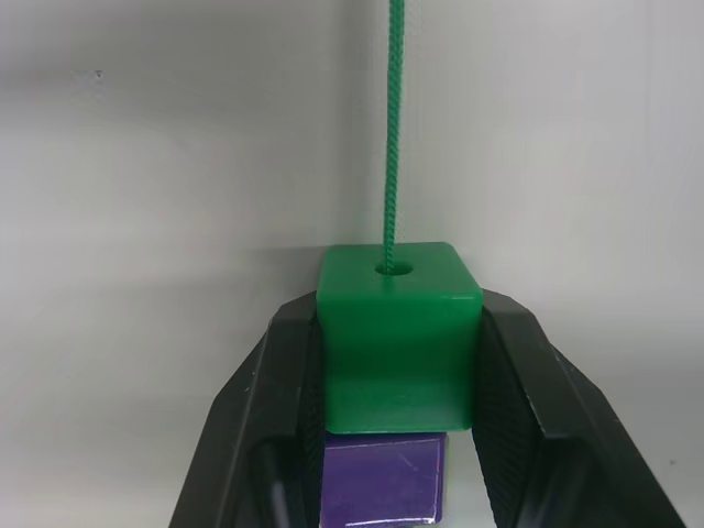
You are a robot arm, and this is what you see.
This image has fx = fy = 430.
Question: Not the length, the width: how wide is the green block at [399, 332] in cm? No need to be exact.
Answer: 3 centimetres

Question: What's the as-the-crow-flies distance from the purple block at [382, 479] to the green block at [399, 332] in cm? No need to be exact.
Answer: 4 centimetres

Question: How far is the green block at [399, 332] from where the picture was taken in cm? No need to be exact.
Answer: 8 centimetres

